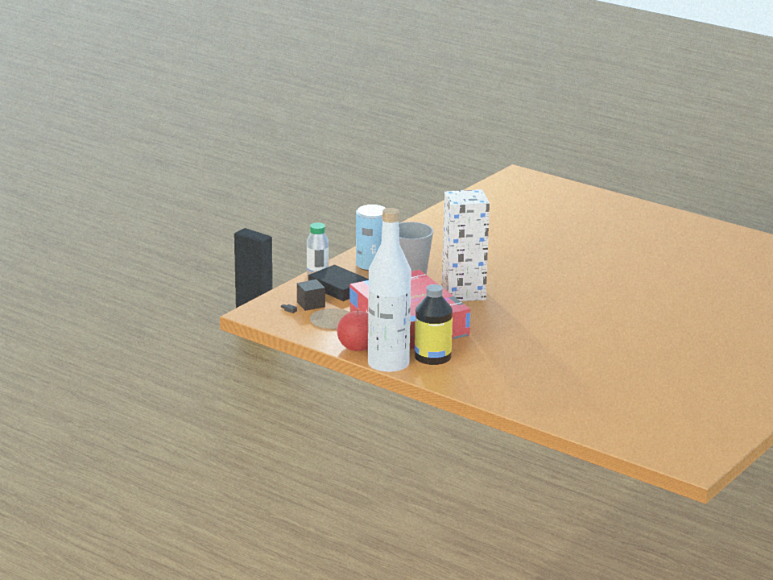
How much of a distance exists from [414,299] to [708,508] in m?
1.267

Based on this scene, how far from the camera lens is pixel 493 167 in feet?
21.412

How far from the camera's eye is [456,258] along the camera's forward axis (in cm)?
368.7

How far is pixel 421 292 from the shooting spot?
11.902 feet

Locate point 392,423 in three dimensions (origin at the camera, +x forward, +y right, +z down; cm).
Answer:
(488.0, 1.6, 34.3)

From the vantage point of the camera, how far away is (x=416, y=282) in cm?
367.1

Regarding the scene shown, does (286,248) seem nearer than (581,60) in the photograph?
Yes

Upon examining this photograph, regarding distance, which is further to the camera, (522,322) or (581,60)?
(581,60)

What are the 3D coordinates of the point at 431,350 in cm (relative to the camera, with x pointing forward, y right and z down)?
(346.7, 8.2, 11.0)

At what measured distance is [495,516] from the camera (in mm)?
4475

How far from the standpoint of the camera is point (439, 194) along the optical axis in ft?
20.670

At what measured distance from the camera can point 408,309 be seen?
3.426 metres

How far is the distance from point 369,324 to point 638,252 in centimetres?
77.0

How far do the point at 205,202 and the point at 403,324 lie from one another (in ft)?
9.445

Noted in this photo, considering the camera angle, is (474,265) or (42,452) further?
(42,452)

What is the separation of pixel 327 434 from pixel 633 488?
79.0 cm

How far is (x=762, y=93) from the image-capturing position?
727.7 cm

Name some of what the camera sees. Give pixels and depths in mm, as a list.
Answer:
- bottle (317, 249): 3788 mm
